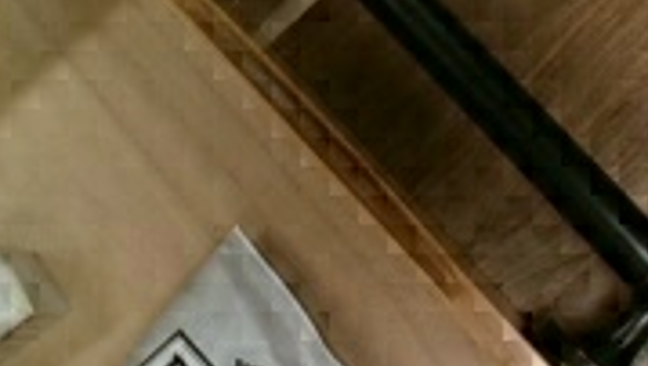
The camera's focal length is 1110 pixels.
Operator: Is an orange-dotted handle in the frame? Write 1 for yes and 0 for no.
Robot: 0
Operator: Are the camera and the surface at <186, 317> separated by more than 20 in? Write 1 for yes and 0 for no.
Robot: 0
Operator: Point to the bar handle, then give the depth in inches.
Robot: <465, 70>, 15.2 in
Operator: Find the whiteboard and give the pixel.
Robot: no whiteboard in this image
